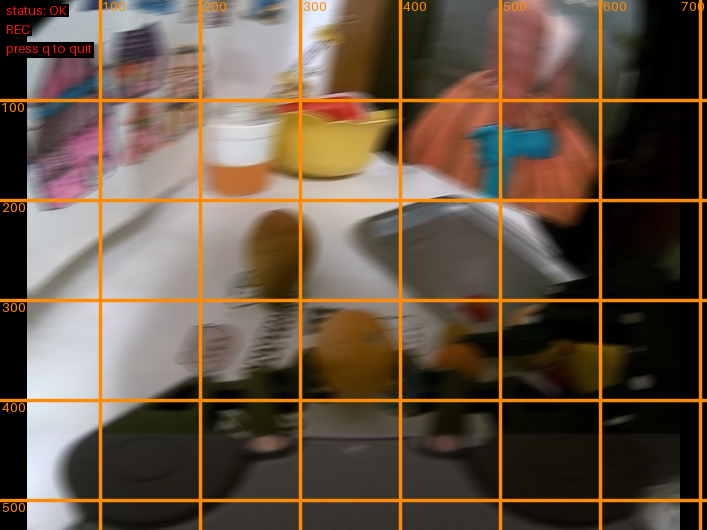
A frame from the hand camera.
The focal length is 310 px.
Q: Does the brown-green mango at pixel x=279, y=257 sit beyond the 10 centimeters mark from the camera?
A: yes
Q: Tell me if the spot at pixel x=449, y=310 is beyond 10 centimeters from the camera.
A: yes
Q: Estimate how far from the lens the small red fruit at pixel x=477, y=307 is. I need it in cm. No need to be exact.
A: 23 centimeters
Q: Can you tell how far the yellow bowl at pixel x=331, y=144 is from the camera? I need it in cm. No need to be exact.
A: 35 centimeters
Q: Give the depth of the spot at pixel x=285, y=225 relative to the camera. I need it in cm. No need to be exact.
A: 21 centimeters
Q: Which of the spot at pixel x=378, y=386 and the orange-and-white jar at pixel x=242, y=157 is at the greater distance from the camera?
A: the orange-and-white jar at pixel x=242, y=157
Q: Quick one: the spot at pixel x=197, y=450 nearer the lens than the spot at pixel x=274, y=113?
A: yes
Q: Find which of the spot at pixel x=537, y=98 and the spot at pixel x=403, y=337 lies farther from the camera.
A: the spot at pixel x=537, y=98
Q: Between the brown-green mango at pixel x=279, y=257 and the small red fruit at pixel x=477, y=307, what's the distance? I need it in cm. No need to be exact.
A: 16 centimeters
